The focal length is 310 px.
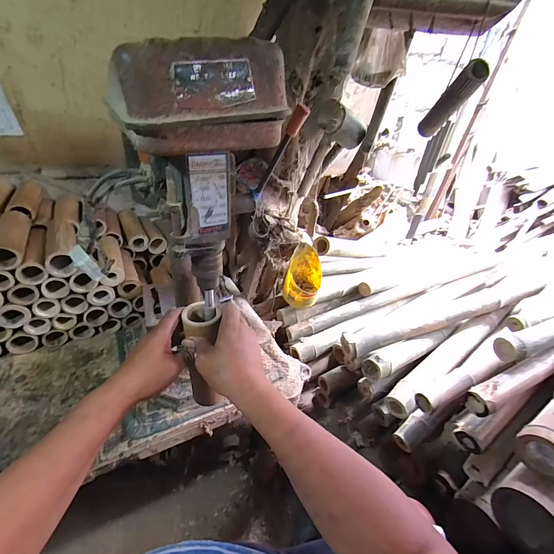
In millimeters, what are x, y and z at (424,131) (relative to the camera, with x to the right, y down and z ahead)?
(301, -297, 640)

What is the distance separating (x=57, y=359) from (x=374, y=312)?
0.884 m

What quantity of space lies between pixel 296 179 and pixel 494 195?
1.583m

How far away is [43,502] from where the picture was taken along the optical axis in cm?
29.9

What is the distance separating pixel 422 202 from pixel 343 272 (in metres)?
1.253

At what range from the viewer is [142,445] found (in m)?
0.578

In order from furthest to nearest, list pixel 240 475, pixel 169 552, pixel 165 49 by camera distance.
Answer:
pixel 240 475 → pixel 169 552 → pixel 165 49

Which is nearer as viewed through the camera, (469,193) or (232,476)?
(232,476)

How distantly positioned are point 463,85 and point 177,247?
0.524 m

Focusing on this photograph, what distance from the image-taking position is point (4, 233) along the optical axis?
2.060 feet

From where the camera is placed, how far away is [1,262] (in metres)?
0.609

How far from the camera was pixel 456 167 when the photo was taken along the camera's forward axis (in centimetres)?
180.5

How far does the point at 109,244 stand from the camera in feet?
2.633

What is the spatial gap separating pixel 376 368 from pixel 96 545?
2.985ft

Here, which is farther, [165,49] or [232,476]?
[232,476]

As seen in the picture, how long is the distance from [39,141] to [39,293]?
17.01 inches

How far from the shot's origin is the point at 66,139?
0.853m

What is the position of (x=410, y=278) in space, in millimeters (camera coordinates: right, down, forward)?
(483, 4, 1140)

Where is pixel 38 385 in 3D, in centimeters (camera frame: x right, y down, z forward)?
(-50.1, 22.8, 66.0)

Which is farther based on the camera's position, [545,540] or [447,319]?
[447,319]

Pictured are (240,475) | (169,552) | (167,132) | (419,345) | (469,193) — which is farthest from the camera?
(469,193)

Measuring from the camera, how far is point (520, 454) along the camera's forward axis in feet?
1.710

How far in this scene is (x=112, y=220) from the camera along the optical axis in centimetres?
89.7
